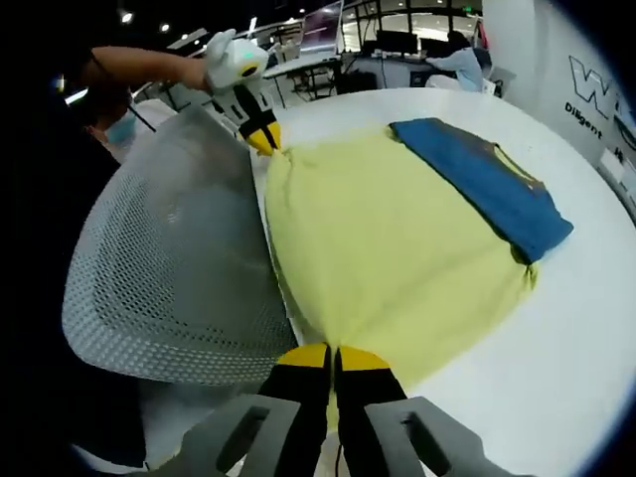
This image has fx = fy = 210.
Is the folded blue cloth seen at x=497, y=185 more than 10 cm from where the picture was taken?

Yep

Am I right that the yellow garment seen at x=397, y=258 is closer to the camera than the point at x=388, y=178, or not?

Yep

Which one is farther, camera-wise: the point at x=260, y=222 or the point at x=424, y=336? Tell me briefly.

The point at x=260, y=222 is farther.

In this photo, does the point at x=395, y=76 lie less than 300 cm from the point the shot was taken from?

Yep

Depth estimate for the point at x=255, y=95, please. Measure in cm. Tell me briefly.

Around 23.1 cm.

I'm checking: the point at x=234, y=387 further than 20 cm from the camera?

Nope

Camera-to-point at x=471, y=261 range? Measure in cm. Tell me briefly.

Looks like 16.6 cm.

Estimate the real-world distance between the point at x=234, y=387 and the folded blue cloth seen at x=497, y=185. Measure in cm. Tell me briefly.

I get 35.7 cm.

